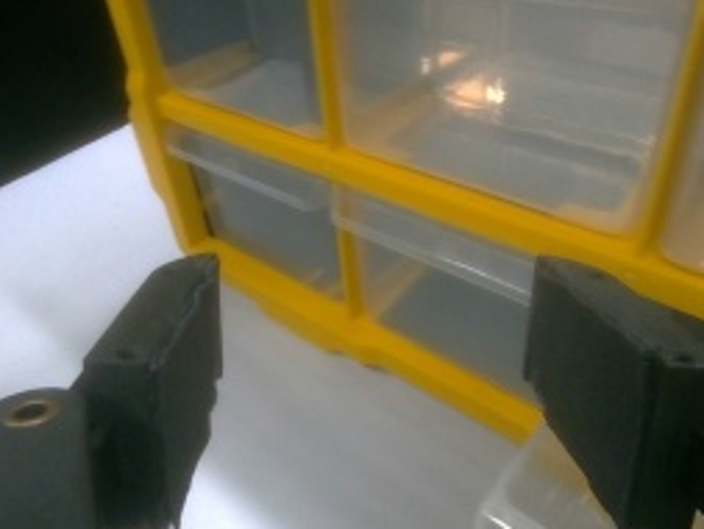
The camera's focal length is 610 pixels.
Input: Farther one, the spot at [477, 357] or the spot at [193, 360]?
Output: spot at [477, 357]
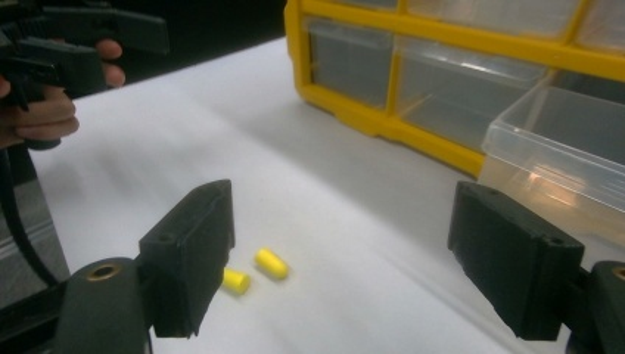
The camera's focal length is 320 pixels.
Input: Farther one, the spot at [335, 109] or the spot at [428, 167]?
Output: spot at [335, 109]
